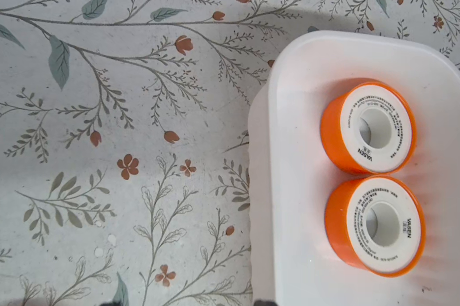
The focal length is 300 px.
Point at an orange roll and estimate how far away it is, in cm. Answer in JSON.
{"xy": [368, 131], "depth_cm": 24.7}
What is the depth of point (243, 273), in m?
0.227
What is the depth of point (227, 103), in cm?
24.6
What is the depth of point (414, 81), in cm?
22.9
